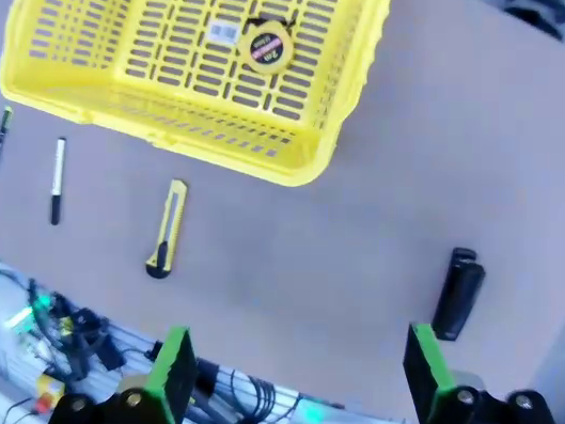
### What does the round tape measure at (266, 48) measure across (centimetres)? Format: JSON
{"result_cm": 6.2}

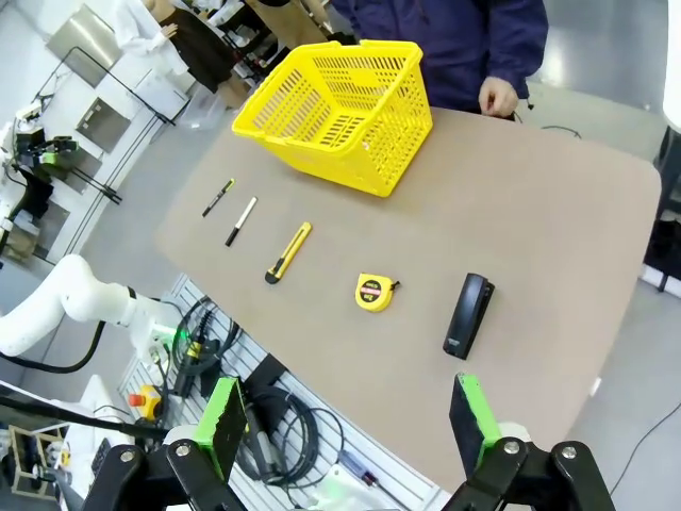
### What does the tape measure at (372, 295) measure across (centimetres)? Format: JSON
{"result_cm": 5.9}

